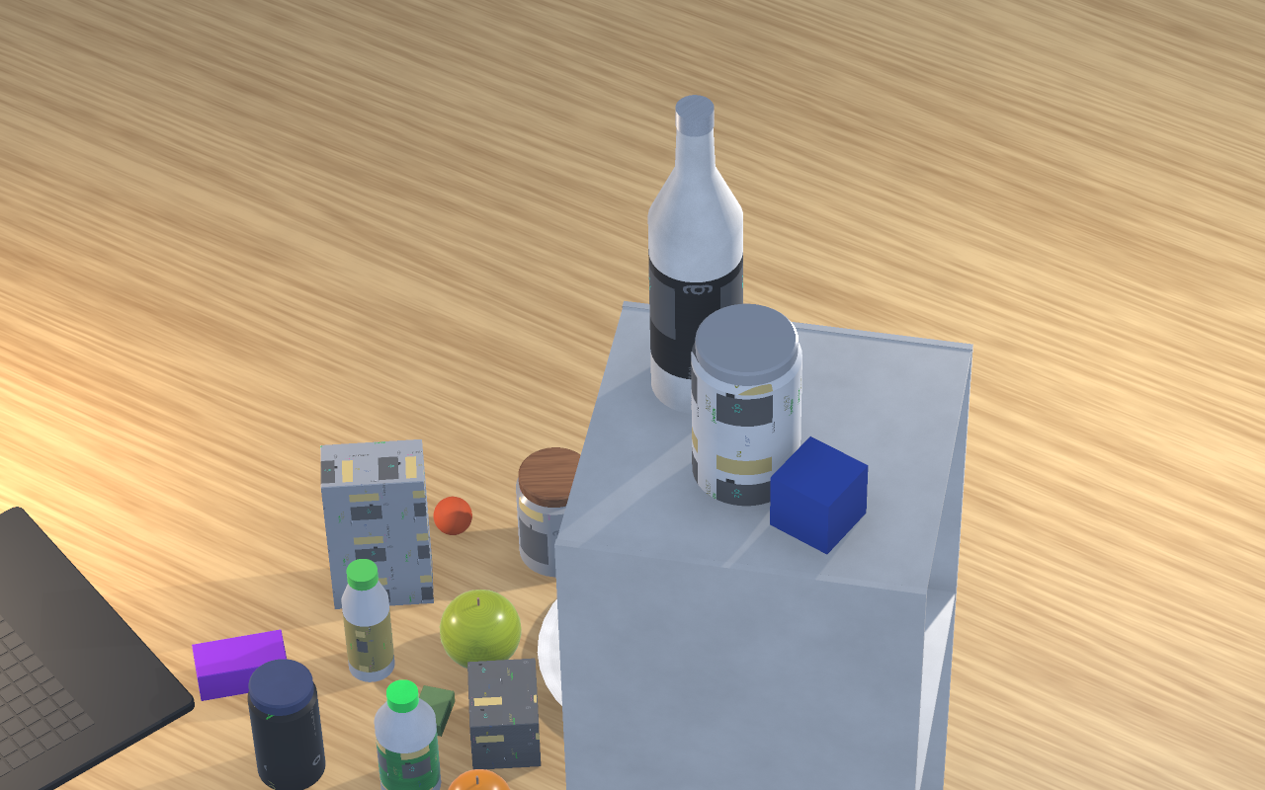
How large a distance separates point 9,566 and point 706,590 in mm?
1064

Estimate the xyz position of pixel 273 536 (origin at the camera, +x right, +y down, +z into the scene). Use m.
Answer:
(-0.368, 0.145, 3.816)

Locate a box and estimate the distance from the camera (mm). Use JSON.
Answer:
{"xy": [233, 662], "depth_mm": 3650}

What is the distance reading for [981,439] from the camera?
389.4cm

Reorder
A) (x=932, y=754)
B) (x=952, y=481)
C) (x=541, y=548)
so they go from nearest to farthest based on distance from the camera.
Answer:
(x=952, y=481)
(x=932, y=754)
(x=541, y=548)

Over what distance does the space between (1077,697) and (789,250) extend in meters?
0.696

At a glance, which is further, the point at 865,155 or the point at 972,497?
the point at 865,155

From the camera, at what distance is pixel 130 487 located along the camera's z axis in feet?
12.690

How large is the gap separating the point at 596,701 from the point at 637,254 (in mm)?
1087

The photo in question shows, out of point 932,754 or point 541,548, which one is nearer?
point 932,754

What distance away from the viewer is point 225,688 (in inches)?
143.99

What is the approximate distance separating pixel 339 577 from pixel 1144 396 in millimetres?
882

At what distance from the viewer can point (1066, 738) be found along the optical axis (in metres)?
3.612

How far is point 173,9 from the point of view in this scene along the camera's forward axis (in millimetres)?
4412

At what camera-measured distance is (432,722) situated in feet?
11.523

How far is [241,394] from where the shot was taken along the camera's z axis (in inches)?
155.91

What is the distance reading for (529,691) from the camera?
3.579 meters

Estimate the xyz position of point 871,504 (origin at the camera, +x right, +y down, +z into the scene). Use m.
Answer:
(0.192, 0.088, 2.991)
